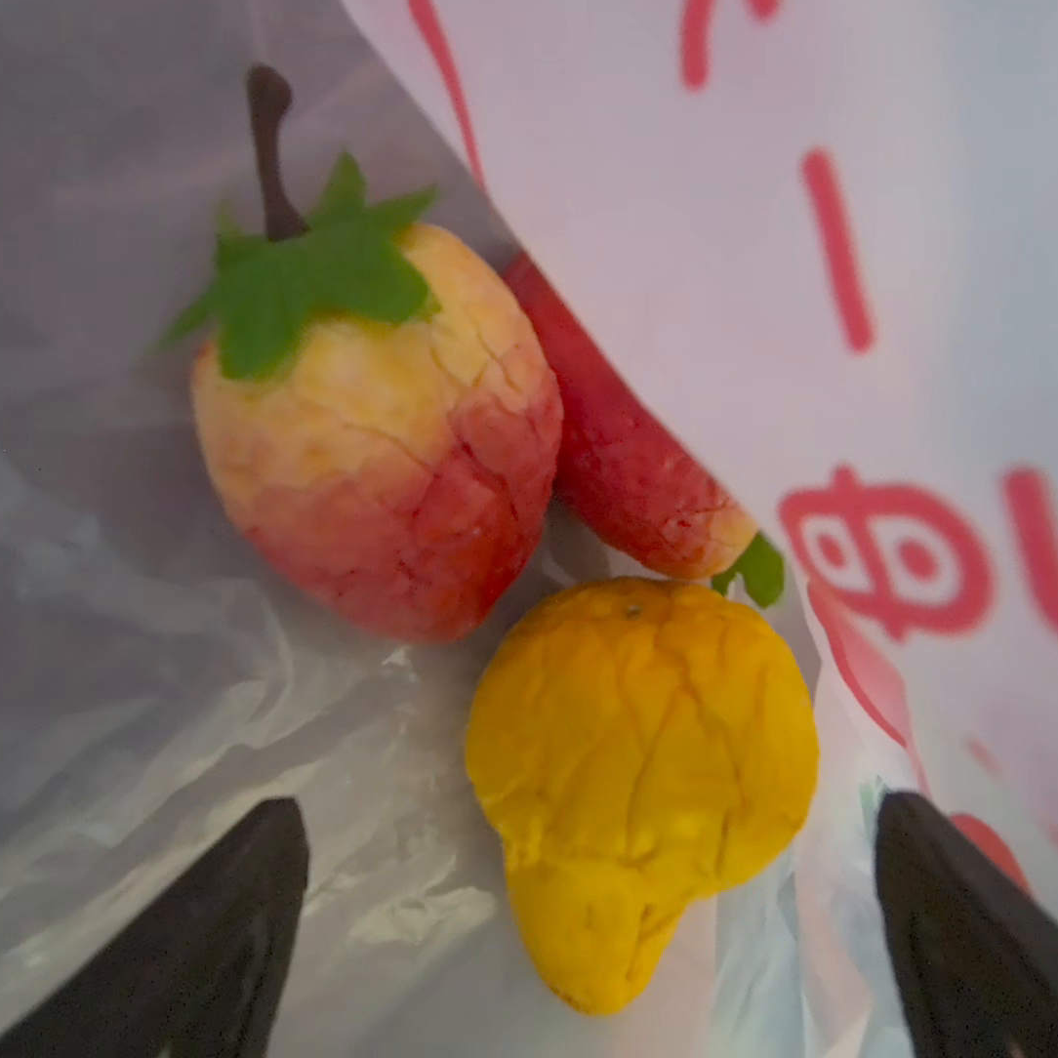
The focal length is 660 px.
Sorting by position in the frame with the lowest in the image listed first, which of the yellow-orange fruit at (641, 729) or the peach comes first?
The yellow-orange fruit
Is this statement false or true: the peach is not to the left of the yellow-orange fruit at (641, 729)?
False
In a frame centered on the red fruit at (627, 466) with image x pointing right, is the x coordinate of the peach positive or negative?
Negative
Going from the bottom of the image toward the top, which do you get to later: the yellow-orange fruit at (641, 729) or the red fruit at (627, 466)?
The red fruit
